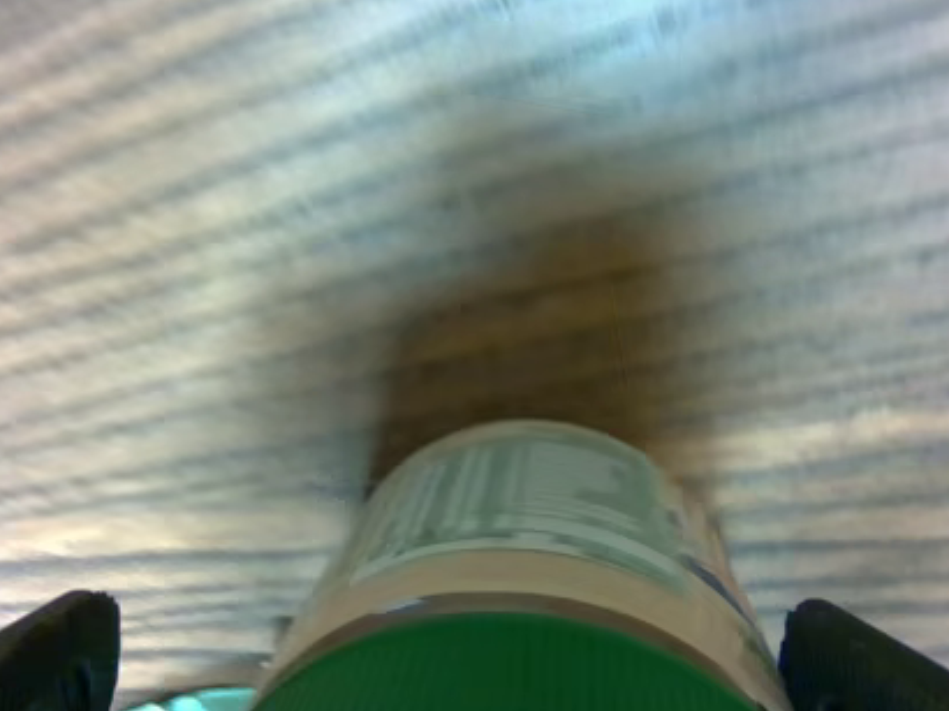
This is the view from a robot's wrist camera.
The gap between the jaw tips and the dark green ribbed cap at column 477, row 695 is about 33 mm.
